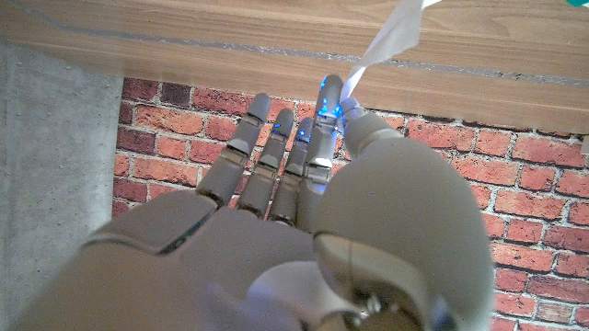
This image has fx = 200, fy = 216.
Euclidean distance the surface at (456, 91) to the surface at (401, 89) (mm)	87
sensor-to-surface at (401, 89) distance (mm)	382
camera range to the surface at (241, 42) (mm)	288
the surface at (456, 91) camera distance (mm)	357
